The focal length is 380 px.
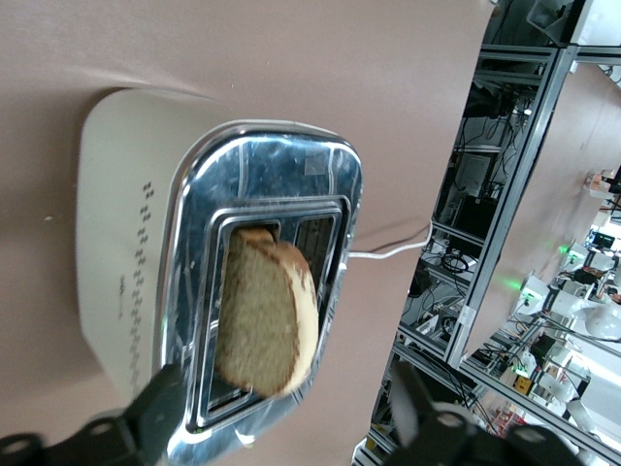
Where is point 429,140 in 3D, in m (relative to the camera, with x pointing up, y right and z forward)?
(0.170, 0.209, 0.674)

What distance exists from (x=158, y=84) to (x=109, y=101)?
6.2 cm

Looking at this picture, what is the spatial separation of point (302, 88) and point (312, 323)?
311mm

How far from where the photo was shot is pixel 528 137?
46.48 inches

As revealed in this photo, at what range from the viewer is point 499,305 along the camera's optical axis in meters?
1.62

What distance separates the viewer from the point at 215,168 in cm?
18.5

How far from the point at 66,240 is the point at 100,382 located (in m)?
0.17

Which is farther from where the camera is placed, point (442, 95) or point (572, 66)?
point (572, 66)

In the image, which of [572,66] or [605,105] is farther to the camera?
[605,105]

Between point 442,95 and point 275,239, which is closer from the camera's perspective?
point 275,239

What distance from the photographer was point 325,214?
260 mm

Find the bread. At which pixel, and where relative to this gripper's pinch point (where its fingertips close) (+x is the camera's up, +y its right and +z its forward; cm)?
(267, 321), offset (1.0, -1.5, 5.2)

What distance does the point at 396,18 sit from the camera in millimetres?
499

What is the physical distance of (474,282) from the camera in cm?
140.2

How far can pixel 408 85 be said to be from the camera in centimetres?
57.2

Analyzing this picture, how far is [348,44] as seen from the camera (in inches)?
17.98

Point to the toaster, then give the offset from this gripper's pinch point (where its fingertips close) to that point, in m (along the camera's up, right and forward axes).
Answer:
[121, 244], offset (0.054, -0.106, 0.065)

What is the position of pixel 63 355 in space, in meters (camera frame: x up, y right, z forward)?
(-0.115, -0.236, 0.351)

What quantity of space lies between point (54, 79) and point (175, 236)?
0.19 metres
